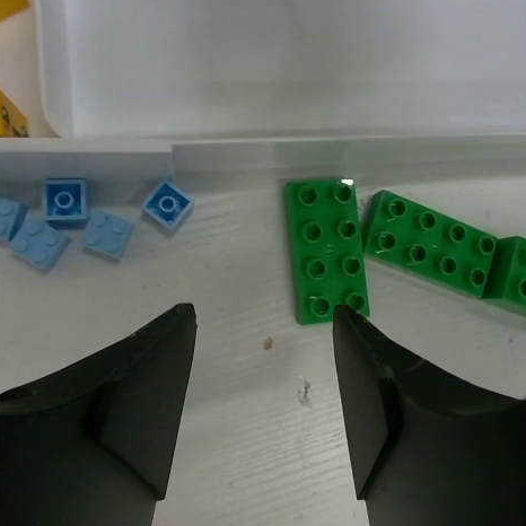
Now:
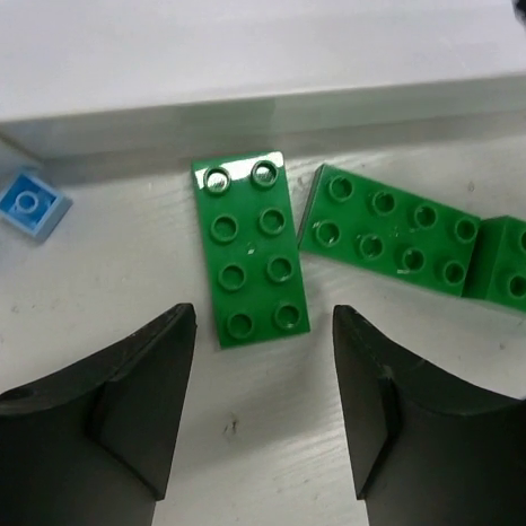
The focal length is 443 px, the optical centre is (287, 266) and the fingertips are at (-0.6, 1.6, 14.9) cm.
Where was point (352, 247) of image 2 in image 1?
[402, 253]
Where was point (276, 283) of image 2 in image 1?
[347, 277]
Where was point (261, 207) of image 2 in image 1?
[339, 218]
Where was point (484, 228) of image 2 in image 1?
[500, 245]
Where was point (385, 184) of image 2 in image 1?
[427, 207]
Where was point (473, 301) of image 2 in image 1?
[490, 301]
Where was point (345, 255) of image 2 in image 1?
[397, 259]
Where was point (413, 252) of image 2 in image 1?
[448, 259]
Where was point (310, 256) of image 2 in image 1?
[372, 258]
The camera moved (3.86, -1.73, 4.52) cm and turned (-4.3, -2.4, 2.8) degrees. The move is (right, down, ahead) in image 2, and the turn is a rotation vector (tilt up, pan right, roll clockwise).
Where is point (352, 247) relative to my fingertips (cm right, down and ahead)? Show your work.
Match in image 1: (402, 253)
Lens distortion: small
Corrected for the turn = (402, 253) rotated by (4.3, 2.4, -2.8) degrees = (421, 213)
Parallax in x = 421 − 352 = 69 px
Pixels from centre = 421 − 287 = 134 px
Depth = (focal length × move right − pixels from centre × move ahead) ÷ parallax = (443 × 3.86 − 134 × 4.52) ÷ 69 = (1709.98 − 605.68) ÷ 69 = 1104.3 ÷ 69 = 16.0 cm
Right of the camera = (x − centre x) × depth ÷ focal length = (352 − 287) × 16.0 ÷ 443 = 2.3 cm
Down from the camera = (y − centre y) × depth ÷ focal length = (247 − 266) × 16.0 ÷ 443 = -0.7 cm
Offset = (right, down, depth) − fingertips = (2.3, -0.7, 16.0) − (-0.6, 1.6, 14.9) = (2.9, -2.3, 1.1) cm
Would closing now pinch that exact spot? no
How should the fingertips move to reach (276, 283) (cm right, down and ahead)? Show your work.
Match in image 1: (347, 277)
Lens distortion: small
Corrected for the turn = (347, 277) rotated by (4.3, 2.4, -2.8) degrees = (366, 240)
Parallax in x = 366 − 276 = 90 px
Pixels from centre = 366 − 287 = 79 px
Depth = (focal length × move right − pixels from centre × move ahead) ÷ parallax = (443 × 3.86 − 79 × 4.52) ÷ 90 = (1709.98 − 357.08) ÷ 90 = 1352.9 ÷ 90 = 15.0 cm
Right of the camera = (x − centre x) × depth ÷ focal length = (276 − 287) × 15.0 ÷ 443 = -0.4 cm
Down from the camera = (y − centre y) × depth ÷ focal length = (283 − 266) × 15.0 ÷ 443 = 0.6 cm
Offset = (right, down, depth) − fingertips = (-0.4, 0.6, 15.0) − (-0.6, 1.6, 14.9) = (0.2, -1.0, 0.1) cm
Would closing now pinch that exact spot? maybe
